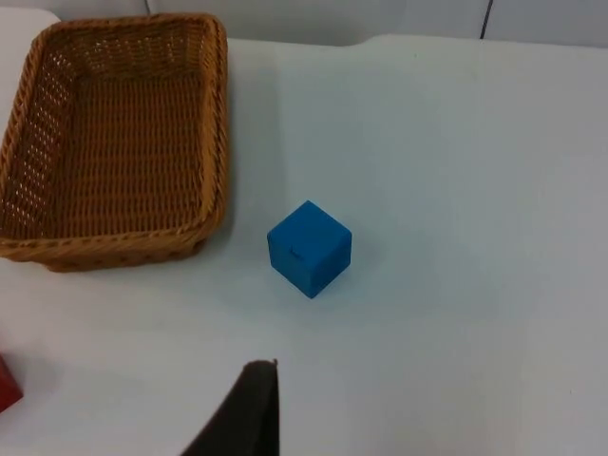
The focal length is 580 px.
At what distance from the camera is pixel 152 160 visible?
56.5 centimetres

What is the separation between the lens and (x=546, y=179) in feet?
1.80

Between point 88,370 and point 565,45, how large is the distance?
1.965ft

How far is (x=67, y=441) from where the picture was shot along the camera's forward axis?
1.397 ft

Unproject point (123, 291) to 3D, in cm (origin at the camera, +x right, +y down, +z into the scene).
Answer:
(-15.3, 4.0, 49.5)

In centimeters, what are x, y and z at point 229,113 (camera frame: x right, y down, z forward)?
(-7.8, -13.9, 61.3)

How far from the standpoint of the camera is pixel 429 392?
437mm

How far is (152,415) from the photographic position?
434mm

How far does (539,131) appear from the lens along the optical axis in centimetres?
58.5

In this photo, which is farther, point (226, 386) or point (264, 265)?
point (264, 265)

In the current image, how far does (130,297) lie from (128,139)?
0.18m

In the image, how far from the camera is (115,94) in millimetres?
620

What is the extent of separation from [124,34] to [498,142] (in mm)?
398

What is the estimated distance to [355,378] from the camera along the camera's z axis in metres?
0.45

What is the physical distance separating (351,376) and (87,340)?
213mm

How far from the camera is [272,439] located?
0.10m

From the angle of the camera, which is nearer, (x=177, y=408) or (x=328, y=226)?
(x=177, y=408)

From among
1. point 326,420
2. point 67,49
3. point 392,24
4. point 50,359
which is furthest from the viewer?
point 392,24

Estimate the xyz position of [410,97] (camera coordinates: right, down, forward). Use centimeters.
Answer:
(11.5, -15.7, 61.9)

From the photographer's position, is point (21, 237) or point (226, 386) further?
point (21, 237)

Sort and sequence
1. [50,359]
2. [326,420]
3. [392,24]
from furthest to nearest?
1. [392,24]
2. [50,359]
3. [326,420]

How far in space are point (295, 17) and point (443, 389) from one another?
461 mm

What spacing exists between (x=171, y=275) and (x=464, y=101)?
1.155 feet
